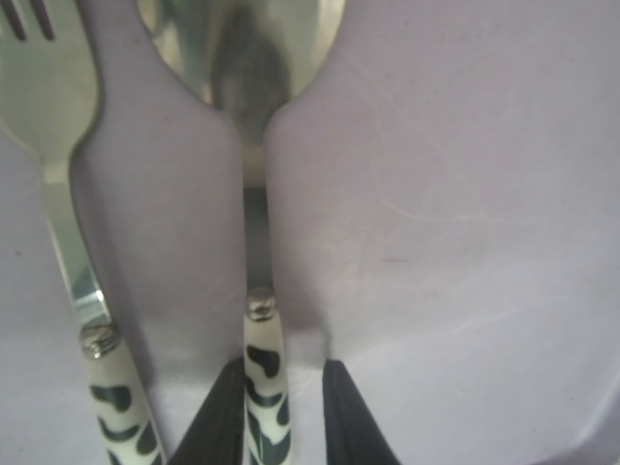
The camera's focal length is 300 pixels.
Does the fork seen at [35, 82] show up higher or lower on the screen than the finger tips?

The fork seen at [35, 82] is higher in the 2D image.

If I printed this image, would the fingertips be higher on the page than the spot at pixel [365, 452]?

Yes.

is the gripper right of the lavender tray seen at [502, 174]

No.

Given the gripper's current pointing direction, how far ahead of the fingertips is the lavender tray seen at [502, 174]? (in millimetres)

About 9mm along the axis.

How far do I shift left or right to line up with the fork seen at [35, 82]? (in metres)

I'd say 0.045m to the left.

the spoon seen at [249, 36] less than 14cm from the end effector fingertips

Yes.

